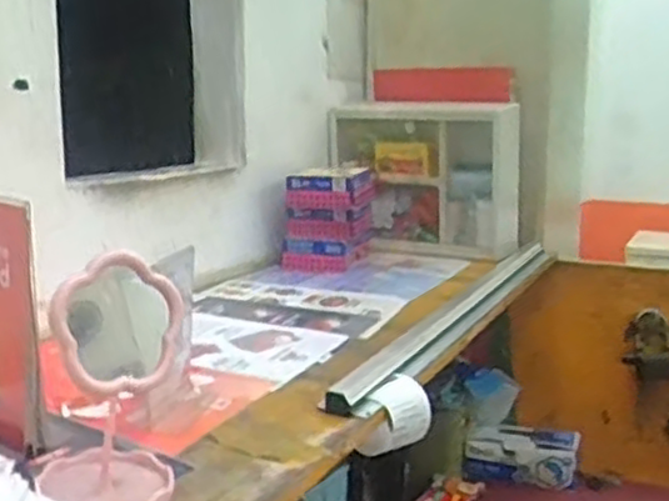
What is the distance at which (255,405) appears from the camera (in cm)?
84.5

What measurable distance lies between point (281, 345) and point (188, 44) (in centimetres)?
62.9

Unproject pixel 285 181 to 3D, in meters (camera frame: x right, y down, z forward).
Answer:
(-0.083, -0.117, 1.459)

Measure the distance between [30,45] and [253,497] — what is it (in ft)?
1.971

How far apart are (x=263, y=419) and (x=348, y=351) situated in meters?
0.222

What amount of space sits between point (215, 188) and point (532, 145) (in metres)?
0.616

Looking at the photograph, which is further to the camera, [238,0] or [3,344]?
[238,0]

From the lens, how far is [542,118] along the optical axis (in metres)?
1.599

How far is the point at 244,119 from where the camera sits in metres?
1.413

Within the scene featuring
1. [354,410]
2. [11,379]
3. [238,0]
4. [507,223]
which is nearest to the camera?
[11,379]

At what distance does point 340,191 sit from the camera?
1411mm

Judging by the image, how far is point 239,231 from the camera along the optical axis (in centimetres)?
140.3

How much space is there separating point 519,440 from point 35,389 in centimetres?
116.2

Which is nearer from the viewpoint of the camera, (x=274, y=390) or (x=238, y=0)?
(x=274, y=390)

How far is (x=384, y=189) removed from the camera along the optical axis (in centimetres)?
164.2

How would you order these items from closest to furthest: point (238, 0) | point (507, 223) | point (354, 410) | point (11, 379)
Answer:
point (11, 379), point (354, 410), point (238, 0), point (507, 223)

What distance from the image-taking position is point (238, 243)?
1400mm

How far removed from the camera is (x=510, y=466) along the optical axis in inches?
65.21

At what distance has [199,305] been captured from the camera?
48.17 inches

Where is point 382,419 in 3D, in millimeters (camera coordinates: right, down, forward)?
(48, 170, 860)

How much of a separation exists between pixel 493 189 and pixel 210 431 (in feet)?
2.955

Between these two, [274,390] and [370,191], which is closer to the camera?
[274,390]

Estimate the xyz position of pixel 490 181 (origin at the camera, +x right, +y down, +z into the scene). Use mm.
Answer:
(276, -121, 1510)
